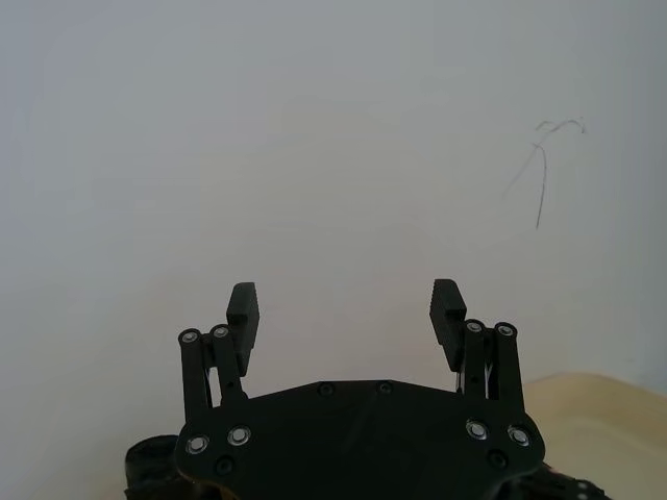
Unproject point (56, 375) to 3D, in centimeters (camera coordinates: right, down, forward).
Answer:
(-20.5, 9.2, 30.2)

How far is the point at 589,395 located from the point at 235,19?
705 mm

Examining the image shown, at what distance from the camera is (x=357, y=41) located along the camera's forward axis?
376 millimetres

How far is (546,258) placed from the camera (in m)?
0.560

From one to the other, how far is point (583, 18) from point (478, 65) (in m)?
0.184

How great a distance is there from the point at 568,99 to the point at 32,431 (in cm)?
65.4

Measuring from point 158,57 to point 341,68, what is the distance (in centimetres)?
15.6

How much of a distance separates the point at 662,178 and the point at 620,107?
178 mm

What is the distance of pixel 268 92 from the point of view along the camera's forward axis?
1.136ft

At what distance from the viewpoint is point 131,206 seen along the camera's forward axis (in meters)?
0.314

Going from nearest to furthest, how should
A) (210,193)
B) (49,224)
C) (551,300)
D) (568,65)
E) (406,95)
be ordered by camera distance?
(49,224)
(210,193)
(406,95)
(568,65)
(551,300)

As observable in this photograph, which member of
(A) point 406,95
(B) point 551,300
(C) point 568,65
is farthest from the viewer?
(B) point 551,300

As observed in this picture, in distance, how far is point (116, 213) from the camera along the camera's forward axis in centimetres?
31.0

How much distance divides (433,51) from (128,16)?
27.9cm

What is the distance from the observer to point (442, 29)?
41.5 centimetres

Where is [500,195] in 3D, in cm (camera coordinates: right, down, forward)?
(20.4, -6.8, 49.5)

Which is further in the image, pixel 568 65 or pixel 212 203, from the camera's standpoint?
pixel 568 65

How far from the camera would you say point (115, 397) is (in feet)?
1.065

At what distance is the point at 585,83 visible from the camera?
1.737ft

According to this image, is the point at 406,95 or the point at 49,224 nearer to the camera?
the point at 49,224

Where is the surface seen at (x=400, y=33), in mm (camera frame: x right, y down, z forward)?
(66, -211, 394)

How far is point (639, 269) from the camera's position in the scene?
680mm
